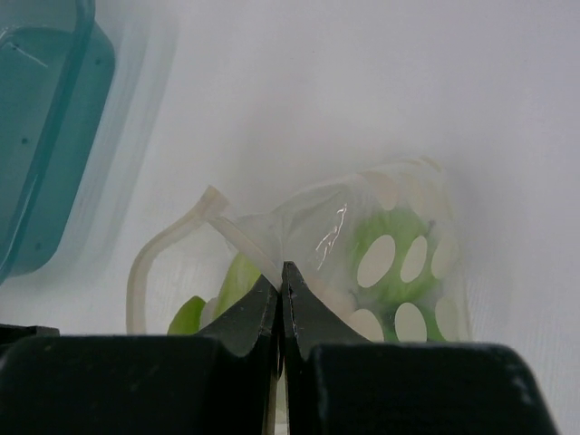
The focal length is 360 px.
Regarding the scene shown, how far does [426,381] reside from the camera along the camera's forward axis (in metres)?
0.031

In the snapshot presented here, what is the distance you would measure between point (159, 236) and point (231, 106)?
163 millimetres

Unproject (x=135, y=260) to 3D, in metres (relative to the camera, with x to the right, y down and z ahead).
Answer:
(-0.169, 0.044, 0.386)

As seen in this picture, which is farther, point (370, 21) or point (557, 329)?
point (370, 21)

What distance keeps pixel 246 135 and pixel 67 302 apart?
0.274 m

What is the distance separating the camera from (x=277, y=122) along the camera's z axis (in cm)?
38.0

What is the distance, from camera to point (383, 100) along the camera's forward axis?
14.28 inches

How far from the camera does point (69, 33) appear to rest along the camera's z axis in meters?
0.433

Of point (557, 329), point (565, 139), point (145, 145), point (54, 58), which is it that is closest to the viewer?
point (557, 329)

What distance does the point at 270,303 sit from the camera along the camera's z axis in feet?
0.323

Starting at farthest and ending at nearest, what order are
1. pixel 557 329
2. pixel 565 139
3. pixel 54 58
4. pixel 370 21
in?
pixel 54 58 > pixel 370 21 > pixel 565 139 > pixel 557 329

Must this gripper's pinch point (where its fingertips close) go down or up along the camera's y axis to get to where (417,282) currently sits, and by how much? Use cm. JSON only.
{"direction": "down", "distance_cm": 3.5}

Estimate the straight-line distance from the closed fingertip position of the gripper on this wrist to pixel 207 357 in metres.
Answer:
0.117

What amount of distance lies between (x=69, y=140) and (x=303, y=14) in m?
0.290

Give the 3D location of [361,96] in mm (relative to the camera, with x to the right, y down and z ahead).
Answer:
(74, -129, 367)

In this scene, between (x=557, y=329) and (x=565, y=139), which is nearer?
(x=557, y=329)

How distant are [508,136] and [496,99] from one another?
0.039 m

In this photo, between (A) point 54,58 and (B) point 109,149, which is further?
(A) point 54,58

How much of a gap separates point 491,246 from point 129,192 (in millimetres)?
380

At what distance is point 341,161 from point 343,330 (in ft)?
0.974

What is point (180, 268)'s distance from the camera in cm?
38.1

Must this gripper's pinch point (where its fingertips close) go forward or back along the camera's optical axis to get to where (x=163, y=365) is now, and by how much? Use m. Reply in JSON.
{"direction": "back", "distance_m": 0.117}

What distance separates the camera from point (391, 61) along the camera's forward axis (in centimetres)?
36.7

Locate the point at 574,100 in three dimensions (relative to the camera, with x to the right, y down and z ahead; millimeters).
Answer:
(267, -113, 330)

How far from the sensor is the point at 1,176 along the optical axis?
1.422 ft

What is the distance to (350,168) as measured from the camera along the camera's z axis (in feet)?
1.177

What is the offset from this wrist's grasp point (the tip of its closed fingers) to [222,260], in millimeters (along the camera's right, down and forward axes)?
(-67, 22, 223)
